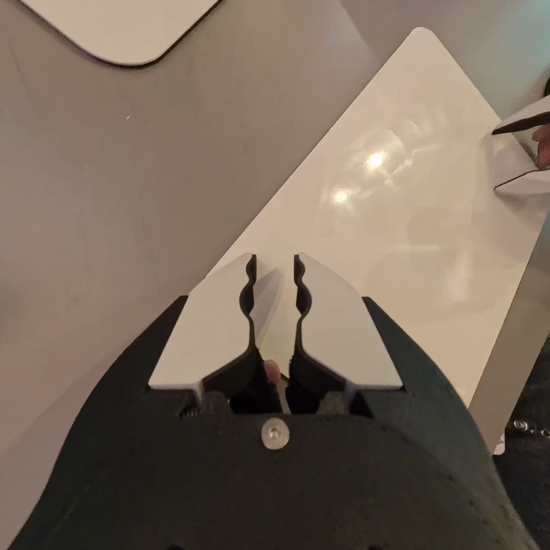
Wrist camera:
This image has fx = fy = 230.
> How far from the camera would you say the grey table at pixel column 104, row 193 is? A rough figure will do.
5 inches, roughly.
> the camera and the whiteboard at pixel column 402, row 208 less than 18 inches apart? Reply YES or NO.
YES
> Which of the spot at pixel column 462, row 208 or the spot at pixel column 13, row 82 is the shorter distance from the camera?
the spot at pixel column 13, row 82
> From the spot at pixel column 520, row 265, how far is the whiteboard at pixel column 402, row 208? A rough figure will do.
That's roughly 6 inches.
> Along the viewing direction, how far away is the spot at pixel column 439, row 337? A rough figure will do.
Estimated at 7 inches.
> The spot at pixel column 539, row 488 is how far from the grey table at pixel column 104, row 193? A rough figure will do.
Somewhere around 15 inches.
